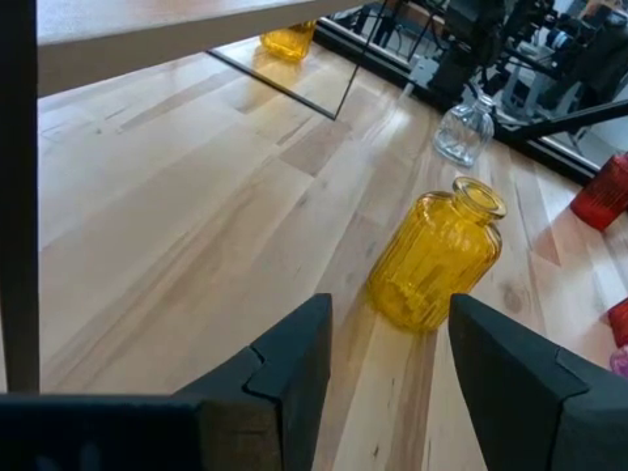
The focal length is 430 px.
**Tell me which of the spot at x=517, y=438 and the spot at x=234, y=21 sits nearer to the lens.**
Pretty sure it's the spot at x=517, y=438.

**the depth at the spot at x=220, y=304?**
About 240 millimeters from the camera.

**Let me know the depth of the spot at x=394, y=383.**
It's about 239 millimeters away.

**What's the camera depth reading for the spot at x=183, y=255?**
Maybe 257 millimeters.

